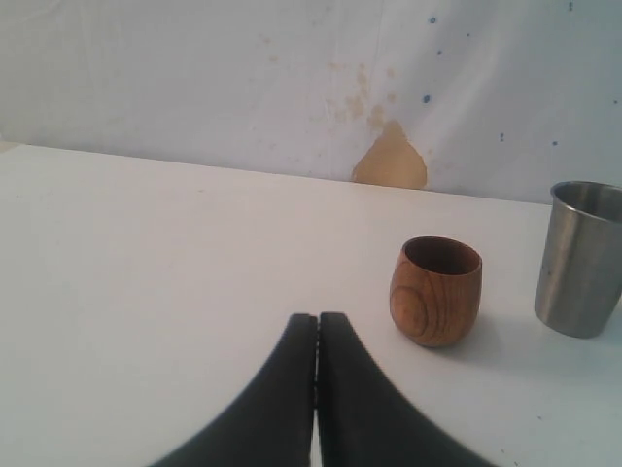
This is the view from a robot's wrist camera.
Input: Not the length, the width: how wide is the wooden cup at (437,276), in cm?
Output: About 5.9 centimetres
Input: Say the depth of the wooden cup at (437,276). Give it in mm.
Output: About 304 millimetres
